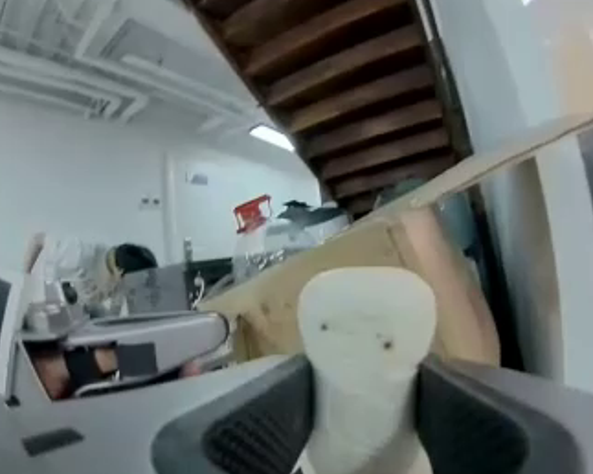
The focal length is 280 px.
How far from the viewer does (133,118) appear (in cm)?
242.7

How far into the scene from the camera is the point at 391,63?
149.8cm

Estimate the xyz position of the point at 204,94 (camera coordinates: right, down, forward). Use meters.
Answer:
(-0.877, -1.265, 2.370)

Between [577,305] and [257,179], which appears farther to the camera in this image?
[257,179]

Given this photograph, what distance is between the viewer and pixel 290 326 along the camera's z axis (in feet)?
1.515

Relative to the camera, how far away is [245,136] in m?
3.484

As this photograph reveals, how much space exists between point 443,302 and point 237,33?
1.911 m

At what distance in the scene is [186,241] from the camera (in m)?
2.764

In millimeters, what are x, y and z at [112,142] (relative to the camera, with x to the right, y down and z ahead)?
(-1649, -791, 2264)

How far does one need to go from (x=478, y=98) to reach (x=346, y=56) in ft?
3.129

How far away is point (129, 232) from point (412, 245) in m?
2.558

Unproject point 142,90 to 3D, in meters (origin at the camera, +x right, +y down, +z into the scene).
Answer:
(-1.349, -1.184, 2.118)

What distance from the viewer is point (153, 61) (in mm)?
1911

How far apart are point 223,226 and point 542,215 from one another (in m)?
3.146

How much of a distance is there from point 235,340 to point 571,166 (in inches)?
28.72

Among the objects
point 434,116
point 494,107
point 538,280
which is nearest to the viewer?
point 538,280

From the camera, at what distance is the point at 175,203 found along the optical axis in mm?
2792

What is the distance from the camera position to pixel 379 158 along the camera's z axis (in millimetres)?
2102

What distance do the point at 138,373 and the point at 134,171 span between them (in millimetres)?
2749

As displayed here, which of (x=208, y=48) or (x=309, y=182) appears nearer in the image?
(x=208, y=48)

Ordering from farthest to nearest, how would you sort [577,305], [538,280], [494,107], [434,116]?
[434,116] → [494,107] → [538,280] → [577,305]

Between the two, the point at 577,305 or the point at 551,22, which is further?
the point at 551,22

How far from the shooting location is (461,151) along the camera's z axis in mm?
1816
